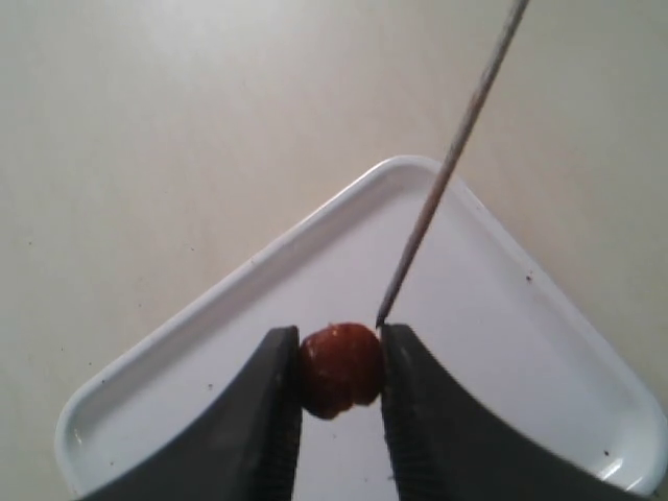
Which is further off, the surface at [150, 135] or the surface at [529, 350]?
Answer: The surface at [150, 135]
Which is further off, the surface at [199, 409] or the surface at [414, 469]?
Answer: The surface at [199, 409]
How much distance separates the camera from the surface at [394, 259]?
Answer: ~27.1 cm
Find out if the surface at [462, 257] is farther than 10 cm from the camera
Answer: Yes
